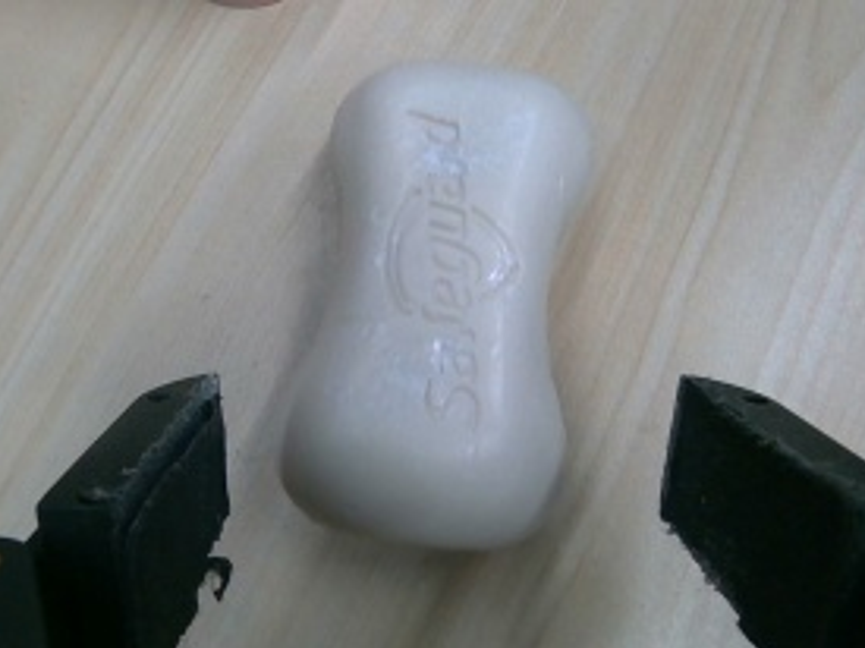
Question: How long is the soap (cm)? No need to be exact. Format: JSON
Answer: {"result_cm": 9}

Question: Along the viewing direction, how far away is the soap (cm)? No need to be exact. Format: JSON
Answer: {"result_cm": 11}

